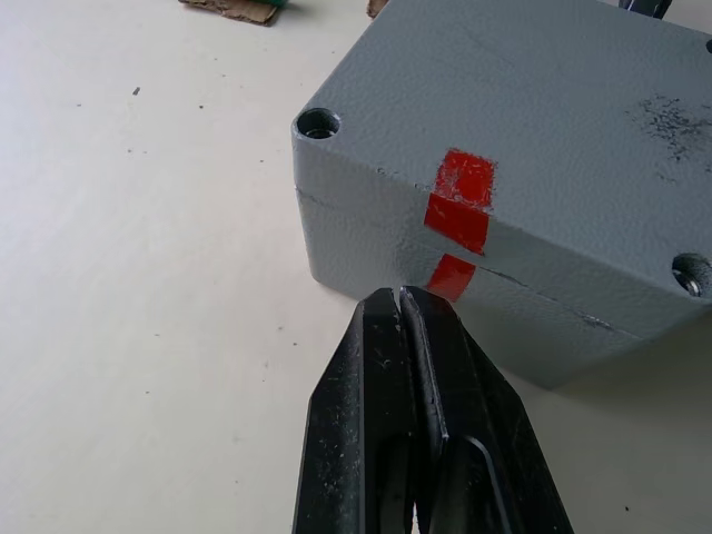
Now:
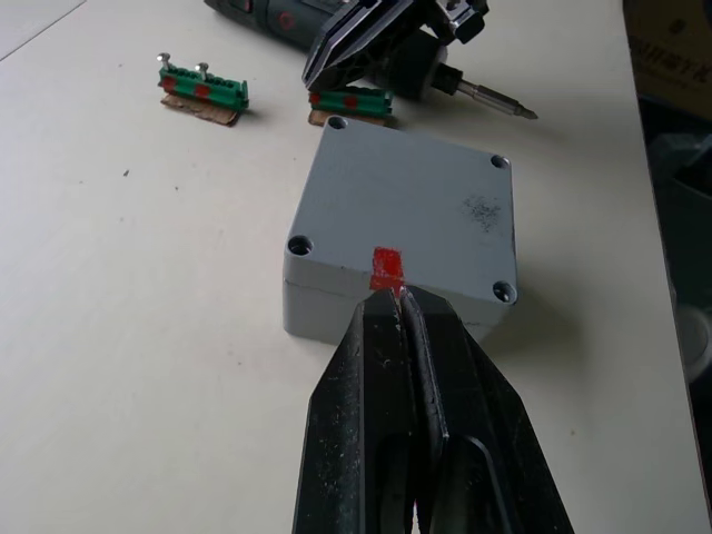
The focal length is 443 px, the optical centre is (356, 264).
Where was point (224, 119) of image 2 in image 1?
[260, 16]
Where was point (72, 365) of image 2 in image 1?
[67, 348]
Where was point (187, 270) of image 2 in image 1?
[215, 217]
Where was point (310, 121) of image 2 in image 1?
[371, 12]
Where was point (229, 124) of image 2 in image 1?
[267, 22]
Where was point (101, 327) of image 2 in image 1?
[104, 296]
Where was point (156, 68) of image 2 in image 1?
out of view
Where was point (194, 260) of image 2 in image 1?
[224, 203]
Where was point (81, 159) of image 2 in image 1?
[80, 76]
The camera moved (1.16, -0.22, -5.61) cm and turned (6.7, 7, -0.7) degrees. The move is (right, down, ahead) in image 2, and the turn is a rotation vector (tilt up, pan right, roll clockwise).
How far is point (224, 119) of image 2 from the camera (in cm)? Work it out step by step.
Same point in image 1: (260, 16)
Lens distortion: small
Corrected for the turn = (260, 16) rotated by (-6.7, -7, 0.7) degrees = (211, 72)
Shift in y = 72 - 119 = -47 px
Pixels from centre = 72 - 264 = -192 px
Depth = (focal length × move down - pixels from centre × move ahead) / shift = (443 × (-0.22) - (-192) × (-5.61)) / (-47) = (-97.46 - 1077.12) / (-47) = -1174.58 / (-47) = 25.0 cm
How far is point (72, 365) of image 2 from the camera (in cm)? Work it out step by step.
Same point in image 1: (67, 348)
Lens distortion: small
Corrected for the turn = (67, 348) rotated by (-6.7, -7, 0.7) degrees = (-30, 410)
Shift in x = -30 - 72 = -102 px
Pixels from centre = -30 - 356 = -386 px
Depth = (focal length × move right - pixels from centre × move ahead) / shift = (443 × 1.16 - (-386) × (-5.61)) / (-102) = (513.88 - 2165.46) / (-102) = -1651.58 / (-102) = 16.2 cm
